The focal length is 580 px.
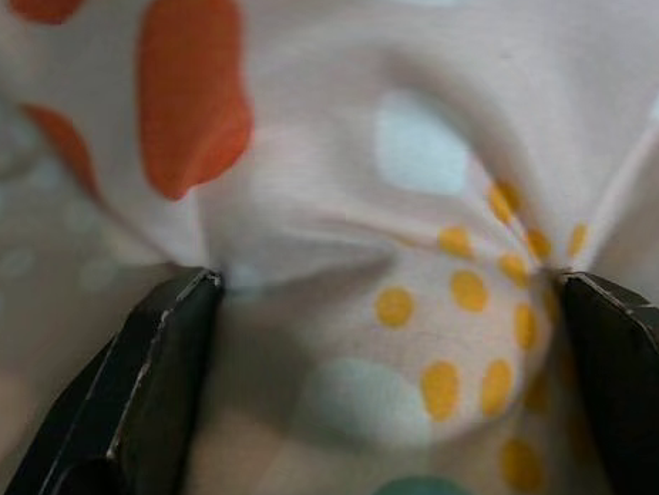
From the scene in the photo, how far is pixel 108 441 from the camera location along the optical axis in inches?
2.69

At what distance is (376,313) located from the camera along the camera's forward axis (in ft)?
0.294

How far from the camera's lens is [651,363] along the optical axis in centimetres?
7.9

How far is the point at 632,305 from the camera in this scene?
0.292ft

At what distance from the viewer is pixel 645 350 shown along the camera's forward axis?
0.081 meters
